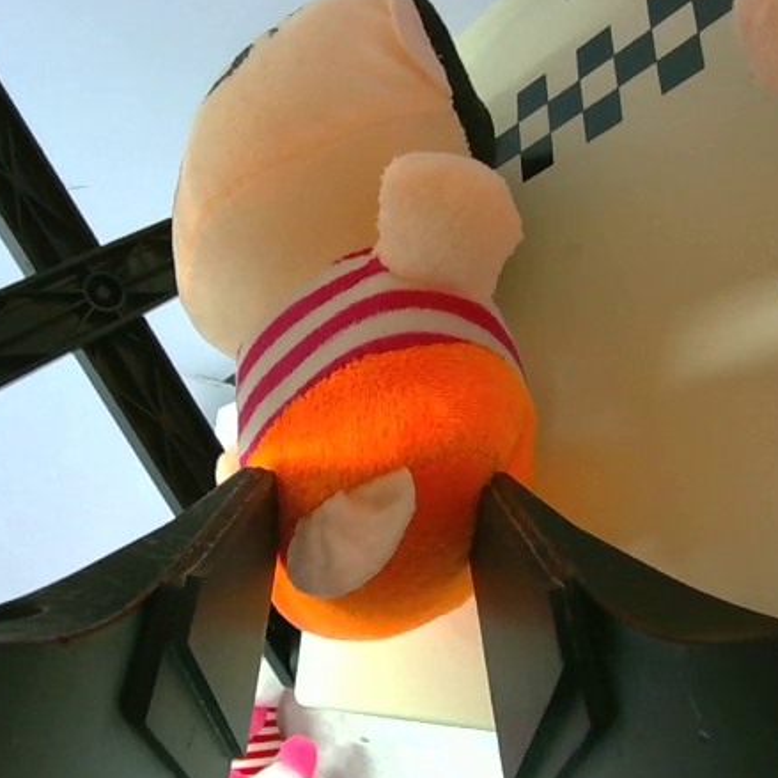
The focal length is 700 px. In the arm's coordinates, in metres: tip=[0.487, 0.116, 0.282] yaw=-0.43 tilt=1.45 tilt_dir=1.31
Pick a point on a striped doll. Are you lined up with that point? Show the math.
Striped doll: pixel (378, 424)
Going straight down, the gripper lands at: (360, 473)
Gap right in the picture ≈ 0.022 m
Gap up in the picture ≈ -0.001 m
Picture right, in the arm's axes = (cos(yaw), sin(yaw)) = (cos(-0.43), sin(-0.43)) = (0.909, -0.417)
Picture up, in the arm's axes = (-sin(yaw), cos(yaw)) = (0.417, 0.909)
Move = gap right · picture right + gap up · picture up = 0.022 · (0.909, -0.417) + (-0.001) · (0.417, 0.909) = (0.020, -0.010) m
Target = tip + move = (0.487, 0.116) + (0.020, -0.010) = (0.507, 0.106) m
Length of the move = √(0.020² + (-0.010)²) = 0.022 m
Lined up (within 0.02 m)? 0.022 ≥ 0.02, so no
